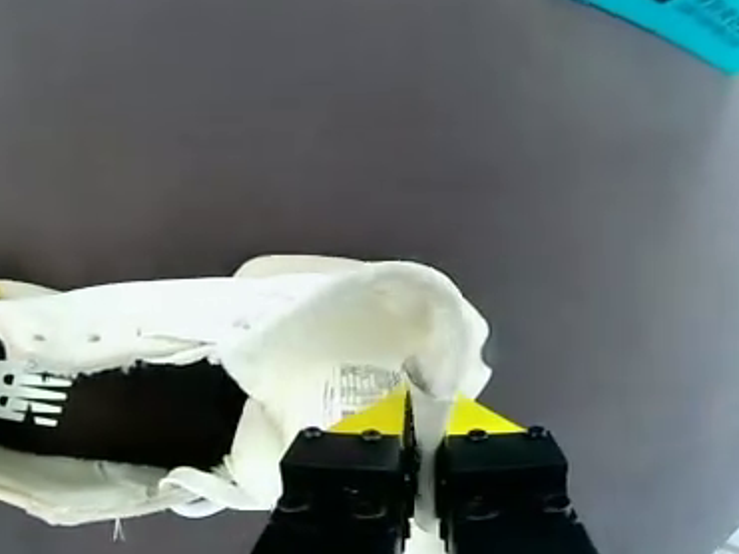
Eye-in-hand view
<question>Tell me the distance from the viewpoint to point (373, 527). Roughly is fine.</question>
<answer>7 cm</answer>
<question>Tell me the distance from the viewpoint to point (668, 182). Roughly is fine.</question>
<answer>29 cm</answer>
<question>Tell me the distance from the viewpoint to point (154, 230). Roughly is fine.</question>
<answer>19 cm</answer>
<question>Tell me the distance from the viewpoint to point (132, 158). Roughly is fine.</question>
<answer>19 cm</answer>
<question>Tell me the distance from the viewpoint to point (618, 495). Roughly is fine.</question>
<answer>27 cm</answer>
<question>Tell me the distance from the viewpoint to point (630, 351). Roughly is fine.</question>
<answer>27 cm</answer>
